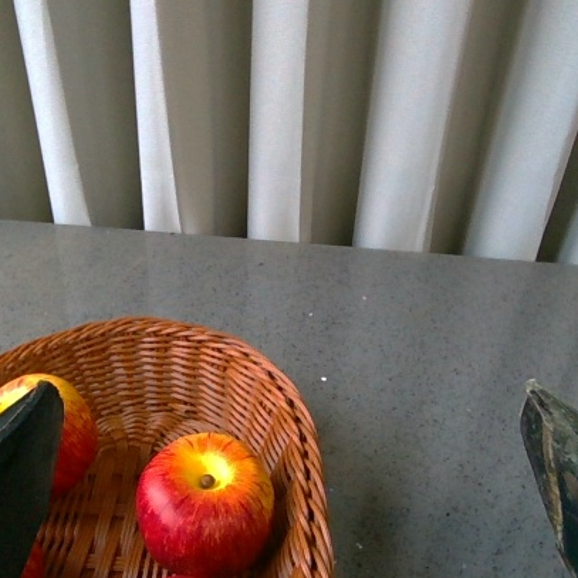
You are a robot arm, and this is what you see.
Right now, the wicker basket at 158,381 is 328 mm from the gripper tips.
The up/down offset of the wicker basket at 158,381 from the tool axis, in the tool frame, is 203 mm down.
